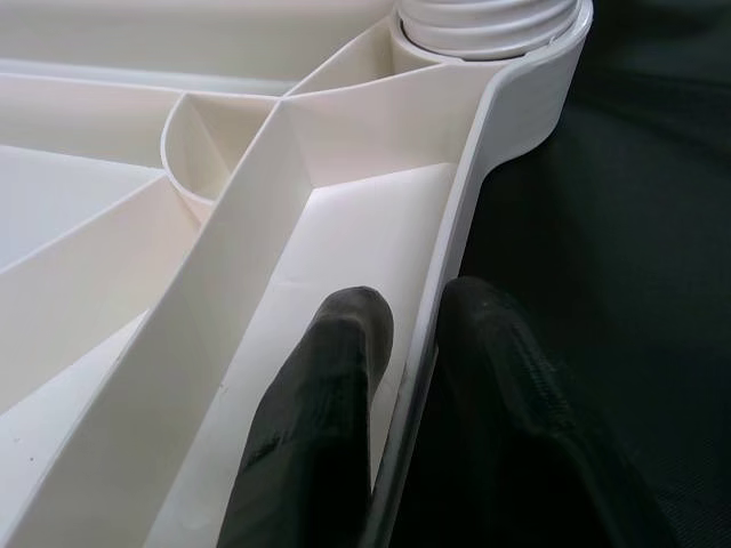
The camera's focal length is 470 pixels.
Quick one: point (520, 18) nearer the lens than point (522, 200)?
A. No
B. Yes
B
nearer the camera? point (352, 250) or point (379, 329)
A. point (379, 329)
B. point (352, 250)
A
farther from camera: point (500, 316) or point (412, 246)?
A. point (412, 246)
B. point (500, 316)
A
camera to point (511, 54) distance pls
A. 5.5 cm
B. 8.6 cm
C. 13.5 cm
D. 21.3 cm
C
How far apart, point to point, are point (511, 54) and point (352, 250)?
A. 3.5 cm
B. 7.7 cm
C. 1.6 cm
B
